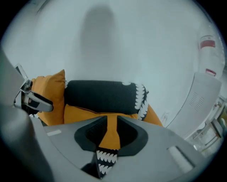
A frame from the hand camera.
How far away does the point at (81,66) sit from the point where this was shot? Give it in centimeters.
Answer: 27.4 cm
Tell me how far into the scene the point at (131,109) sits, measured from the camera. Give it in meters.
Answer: 0.244 m
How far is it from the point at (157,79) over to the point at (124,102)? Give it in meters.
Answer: 0.233 m
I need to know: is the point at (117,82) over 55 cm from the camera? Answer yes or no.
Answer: no
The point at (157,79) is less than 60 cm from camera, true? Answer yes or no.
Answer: yes
